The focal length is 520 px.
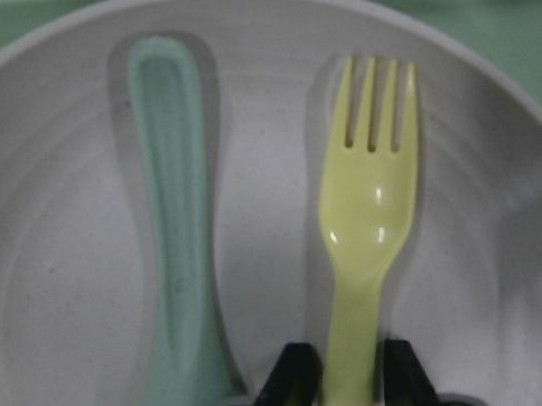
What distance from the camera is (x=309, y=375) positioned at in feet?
0.481

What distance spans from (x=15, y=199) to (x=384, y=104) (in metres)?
0.102

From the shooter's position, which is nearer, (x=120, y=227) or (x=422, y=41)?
(x=422, y=41)

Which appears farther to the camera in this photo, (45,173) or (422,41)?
(45,173)

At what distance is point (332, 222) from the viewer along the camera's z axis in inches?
5.54

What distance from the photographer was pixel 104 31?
0.123 metres

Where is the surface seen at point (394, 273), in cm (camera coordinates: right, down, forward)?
(3.6, 2.0, 14.9)

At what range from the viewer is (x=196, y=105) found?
0.448 ft

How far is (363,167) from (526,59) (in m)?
0.055

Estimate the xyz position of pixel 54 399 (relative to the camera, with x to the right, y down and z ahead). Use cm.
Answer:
(-6.4, 5.8, 16.0)

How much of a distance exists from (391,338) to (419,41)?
0.279 ft

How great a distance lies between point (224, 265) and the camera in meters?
0.150

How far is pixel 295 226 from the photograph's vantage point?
0.484 ft

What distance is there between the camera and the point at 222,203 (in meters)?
0.147

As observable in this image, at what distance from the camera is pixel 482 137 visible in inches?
5.11

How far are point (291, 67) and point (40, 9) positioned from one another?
0.223ft

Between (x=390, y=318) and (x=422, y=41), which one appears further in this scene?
(x=390, y=318)

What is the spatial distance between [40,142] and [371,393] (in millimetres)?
115

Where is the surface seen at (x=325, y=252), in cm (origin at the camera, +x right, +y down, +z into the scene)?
(1.6, 1.4, 14.9)

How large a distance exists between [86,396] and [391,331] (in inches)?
3.63

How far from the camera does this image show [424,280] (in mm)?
149
